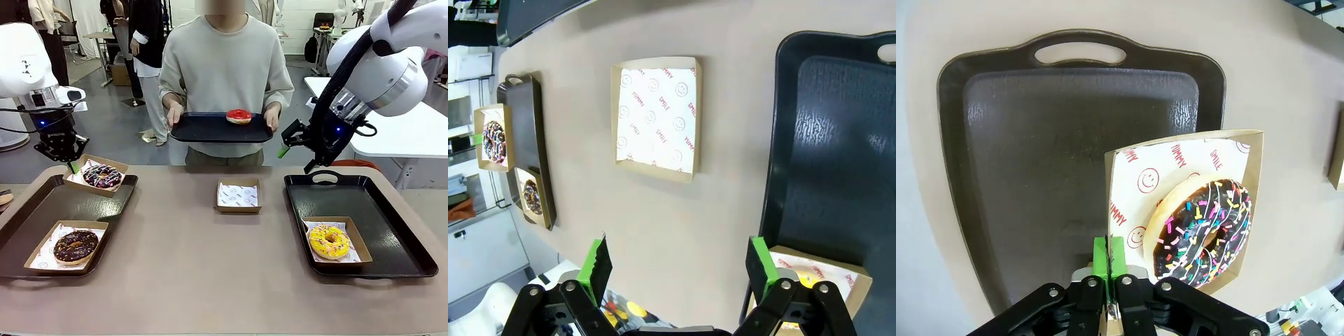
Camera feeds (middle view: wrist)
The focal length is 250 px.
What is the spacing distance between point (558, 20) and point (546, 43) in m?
0.062

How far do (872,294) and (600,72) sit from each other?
0.495m

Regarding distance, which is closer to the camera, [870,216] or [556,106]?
[870,216]

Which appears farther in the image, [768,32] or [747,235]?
[747,235]

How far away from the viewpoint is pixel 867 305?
0.727 ft

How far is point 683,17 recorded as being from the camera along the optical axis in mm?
268

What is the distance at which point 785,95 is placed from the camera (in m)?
0.219

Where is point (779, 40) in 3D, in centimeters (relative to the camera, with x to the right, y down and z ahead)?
(10.6, -13.6, 21.9)

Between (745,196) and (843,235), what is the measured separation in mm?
124

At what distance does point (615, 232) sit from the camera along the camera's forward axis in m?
0.458

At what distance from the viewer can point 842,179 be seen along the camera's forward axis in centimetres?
21.8

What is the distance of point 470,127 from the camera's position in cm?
289.6

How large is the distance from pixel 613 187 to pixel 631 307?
50.4cm

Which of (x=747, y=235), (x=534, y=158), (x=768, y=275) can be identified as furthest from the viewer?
(x=534, y=158)

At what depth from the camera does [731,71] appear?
25.7 centimetres

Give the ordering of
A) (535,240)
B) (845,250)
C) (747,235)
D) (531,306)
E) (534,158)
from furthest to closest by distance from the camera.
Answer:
(535,240)
(534,158)
(747,235)
(845,250)
(531,306)

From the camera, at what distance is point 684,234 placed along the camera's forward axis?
359 mm

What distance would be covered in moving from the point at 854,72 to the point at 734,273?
288 millimetres

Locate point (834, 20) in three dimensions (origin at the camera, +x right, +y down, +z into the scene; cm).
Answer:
(15.4, -14.8, 17.9)

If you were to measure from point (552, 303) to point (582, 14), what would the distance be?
0.441 m

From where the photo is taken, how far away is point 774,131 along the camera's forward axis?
0.736ft

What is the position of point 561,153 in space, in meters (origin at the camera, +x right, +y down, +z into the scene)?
(-0.238, -0.042, 0.495)

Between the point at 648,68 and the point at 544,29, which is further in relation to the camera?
the point at 544,29
